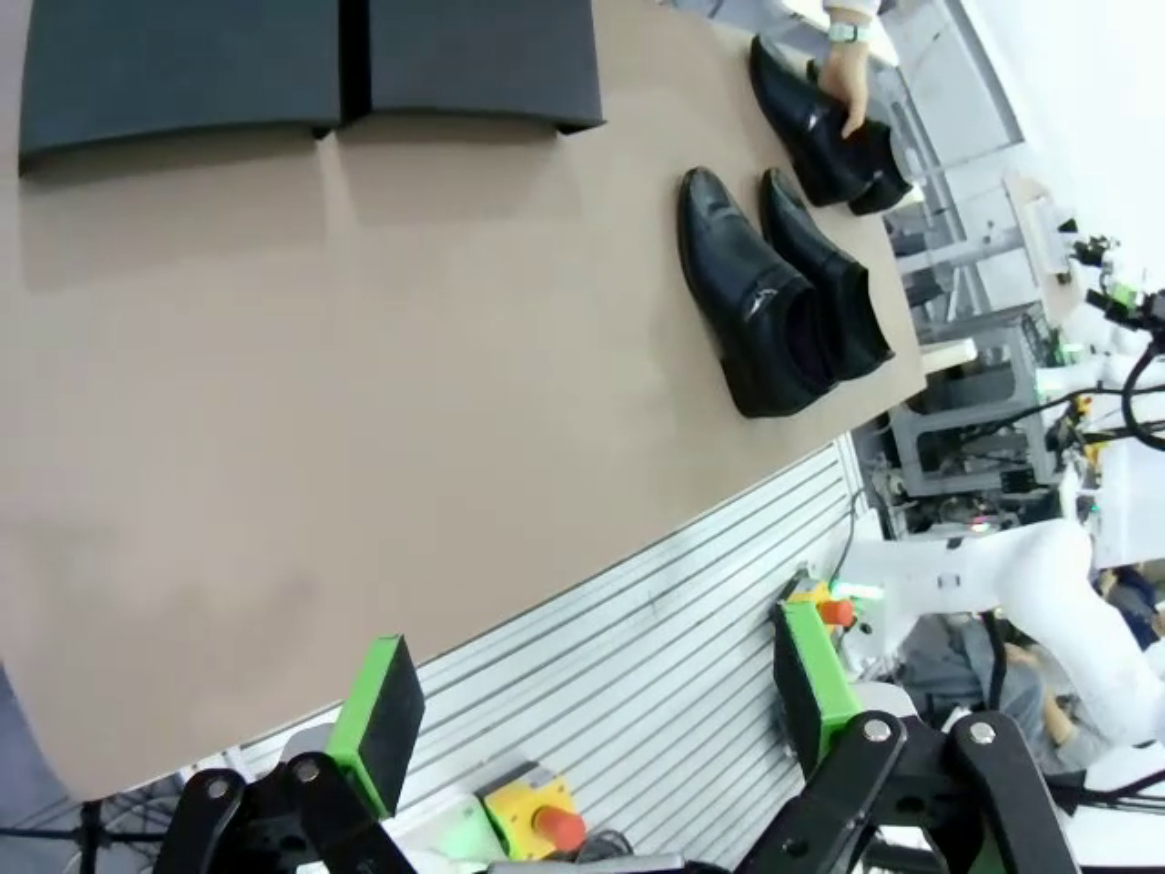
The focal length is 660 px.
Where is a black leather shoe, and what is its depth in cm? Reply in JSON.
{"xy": [758, 304], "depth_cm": 61.2}
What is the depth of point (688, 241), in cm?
64.5
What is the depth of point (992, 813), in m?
0.073
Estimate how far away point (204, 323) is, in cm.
36.9
